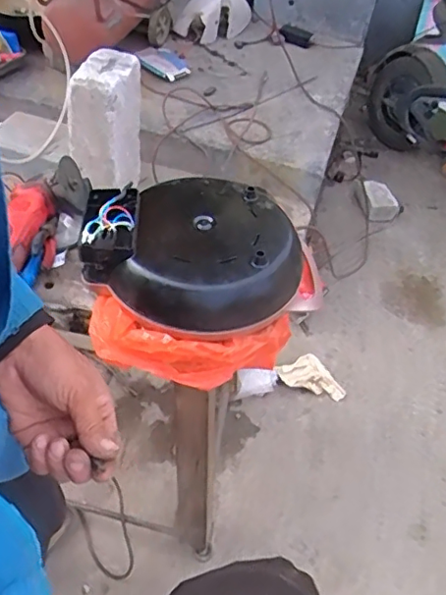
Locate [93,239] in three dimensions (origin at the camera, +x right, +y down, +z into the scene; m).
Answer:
(-0.194, -0.088, 0.836)

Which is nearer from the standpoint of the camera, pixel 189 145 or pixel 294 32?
pixel 189 145

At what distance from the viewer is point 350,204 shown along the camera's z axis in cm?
234.8

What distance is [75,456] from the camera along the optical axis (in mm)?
446

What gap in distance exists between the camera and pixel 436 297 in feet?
6.646

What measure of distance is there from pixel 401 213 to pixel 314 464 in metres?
1.236

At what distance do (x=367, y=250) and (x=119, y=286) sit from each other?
1.510 m

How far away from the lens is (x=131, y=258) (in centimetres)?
82.3

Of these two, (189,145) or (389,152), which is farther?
(389,152)

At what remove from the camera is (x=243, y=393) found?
162.4cm

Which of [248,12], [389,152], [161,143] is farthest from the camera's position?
[389,152]

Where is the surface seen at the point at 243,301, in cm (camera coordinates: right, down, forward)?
(3.0, 0.6, 84.9)

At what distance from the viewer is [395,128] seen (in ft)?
8.888

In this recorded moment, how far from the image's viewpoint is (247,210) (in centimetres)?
92.5

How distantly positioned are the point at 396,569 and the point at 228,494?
0.431 m

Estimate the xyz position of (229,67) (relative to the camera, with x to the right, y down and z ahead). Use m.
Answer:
(0.027, -0.943, 2.258)

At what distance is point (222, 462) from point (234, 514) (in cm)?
12.9

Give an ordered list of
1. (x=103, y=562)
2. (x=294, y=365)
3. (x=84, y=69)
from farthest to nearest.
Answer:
(x=294, y=365) > (x=84, y=69) > (x=103, y=562)

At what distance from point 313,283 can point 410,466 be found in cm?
87.7

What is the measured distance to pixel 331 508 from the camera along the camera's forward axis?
1.509 m

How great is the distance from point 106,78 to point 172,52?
94.9cm

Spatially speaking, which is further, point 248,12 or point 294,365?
point 248,12

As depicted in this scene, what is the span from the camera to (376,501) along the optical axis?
1.538m
